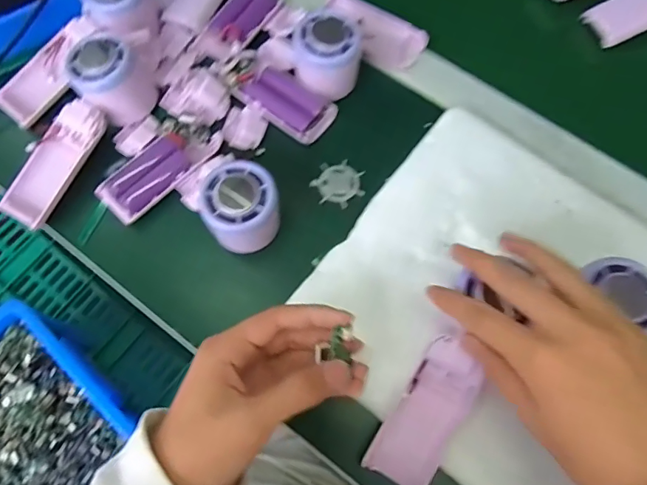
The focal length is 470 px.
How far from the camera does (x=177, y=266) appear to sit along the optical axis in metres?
0.421

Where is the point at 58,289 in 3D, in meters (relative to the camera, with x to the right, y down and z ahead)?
(-0.411, 0.073, 0.718)

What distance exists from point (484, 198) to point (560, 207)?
0.060 metres

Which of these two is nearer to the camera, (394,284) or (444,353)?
(444,353)

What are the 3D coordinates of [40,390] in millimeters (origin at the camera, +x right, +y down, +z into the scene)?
(-339, 177, 552)

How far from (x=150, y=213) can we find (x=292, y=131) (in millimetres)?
138

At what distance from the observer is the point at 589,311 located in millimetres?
242

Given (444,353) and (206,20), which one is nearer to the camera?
(444,353)

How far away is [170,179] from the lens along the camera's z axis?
377 mm

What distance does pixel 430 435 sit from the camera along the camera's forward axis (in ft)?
1.036

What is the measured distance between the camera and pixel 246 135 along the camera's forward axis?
0.403 metres

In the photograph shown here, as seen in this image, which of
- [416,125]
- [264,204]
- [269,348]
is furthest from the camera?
[416,125]

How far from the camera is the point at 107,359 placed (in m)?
0.682

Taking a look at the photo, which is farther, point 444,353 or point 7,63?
point 7,63

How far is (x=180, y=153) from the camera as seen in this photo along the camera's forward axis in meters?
0.391

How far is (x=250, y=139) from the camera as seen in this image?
1.324 feet

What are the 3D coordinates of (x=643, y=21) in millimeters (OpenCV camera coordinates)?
(294, -204, 434)

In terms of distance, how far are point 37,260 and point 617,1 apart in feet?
2.699

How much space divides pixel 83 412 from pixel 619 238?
0.599 m

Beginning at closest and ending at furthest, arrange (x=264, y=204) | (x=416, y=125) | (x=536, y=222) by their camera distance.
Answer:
(x=264, y=204)
(x=536, y=222)
(x=416, y=125)

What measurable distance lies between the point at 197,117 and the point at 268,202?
0.417 feet

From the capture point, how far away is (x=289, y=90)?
412 mm

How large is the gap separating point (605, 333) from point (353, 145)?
245mm
